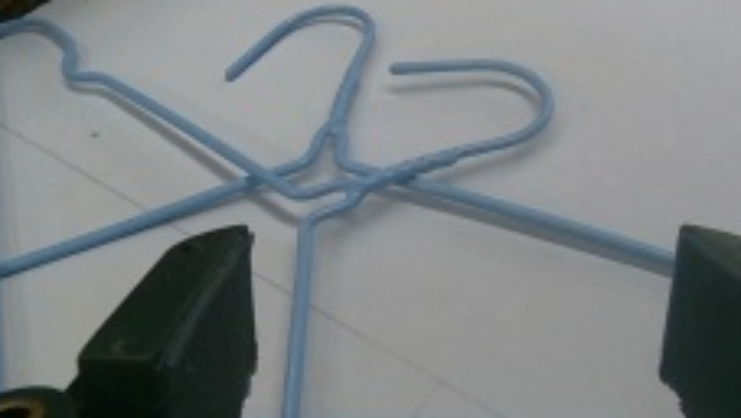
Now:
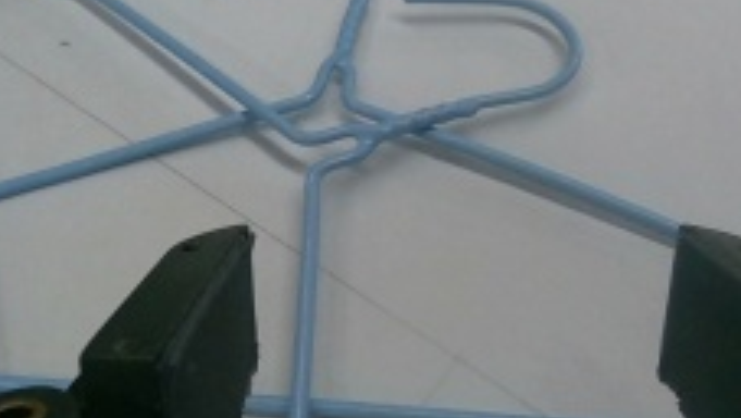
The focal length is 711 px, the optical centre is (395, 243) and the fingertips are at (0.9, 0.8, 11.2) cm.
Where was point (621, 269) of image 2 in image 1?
[599, 292]
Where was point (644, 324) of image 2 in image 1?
[623, 340]
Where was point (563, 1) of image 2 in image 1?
[537, 63]
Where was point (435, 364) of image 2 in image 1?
[420, 387]
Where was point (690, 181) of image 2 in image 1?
[664, 209]
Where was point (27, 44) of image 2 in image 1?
[63, 137]
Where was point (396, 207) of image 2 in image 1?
[384, 251]
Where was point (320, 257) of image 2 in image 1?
[312, 293]
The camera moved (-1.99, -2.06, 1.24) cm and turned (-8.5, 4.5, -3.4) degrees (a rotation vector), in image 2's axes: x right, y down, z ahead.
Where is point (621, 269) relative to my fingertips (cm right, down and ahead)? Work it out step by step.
In image 1: (599, 292)
Lens distortion: small
Corrected for the turn = (599, 292) rotated by (8.5, -4.5, 3.4) degrees = (540, 197)
Disparity in x = 540 − 621 = -81 px
Pixels from centre = 540 − 395 = 145 px
Depth = (focal length × move right − pixels from centre × move ahead) / disparity = (711 × (-1.99) − 145 × 1.24) / (-81) = (-1414.89 − 179.8) / (-81) = -1594.69 / (-81) = 19.7 cm
Right of the camera = (x − centre x) × depth / focal length = (621 − 395) × 19.7 / 711 = 6.3 cm
Down from the camera = (y − centre y) × depth / focal length = (269 − 243) × 19.7 / 711 = 0.7 cm
From the fingertips = (right, down, depth) − fingertips = (6.3, 0.7, 19.7) − (0.9, 0.8, 11.2) = (5.4, -0.1, 8.5) cm
Is that point where the fingertips would close? no
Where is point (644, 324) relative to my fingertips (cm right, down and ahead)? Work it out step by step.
In image 1: (623, 340)
Lens distortion: small
Corrected for the turn = (623, 340) rotated by (8.5, -4.5, 3.4) degrees = (558, 244)
Disparity in x = 558 − 644 = -86 px
Pixels from centre = 558 − 395 = 163 px
Depth = (focal length × move right − pixels from centre × move ahead) / disparity = (711 × (-1.99) − 163 × 1.24) / (-86) = (-1414.89 − 202.12) / (-86) = -1617.01 / (-86) = 18.8 cm
Right of the camera = (x − centre x) × depth / focal length = (644 − 395) × 18.8 / 711 = 6.6 cm
Down from the camera = (y − centre y) × depth / focal length = (324 − 243) × 18.8 / 711 = 2.1 cm
From the fingertips = (right, down, depth) − fingertips = (6.6, 2.1, 18.8) − (0.9, 0.8, 11.2) = (5.7, 1.3, 7.6) cm
Is that point where the fingertips would close? no
